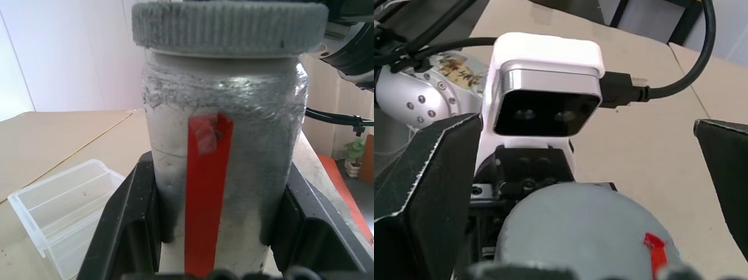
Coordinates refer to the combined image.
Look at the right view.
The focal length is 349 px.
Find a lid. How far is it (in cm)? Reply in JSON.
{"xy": [579, 235], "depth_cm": 9.2}
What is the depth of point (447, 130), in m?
0.08
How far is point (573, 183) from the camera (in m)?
0.11
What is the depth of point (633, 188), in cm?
36.9
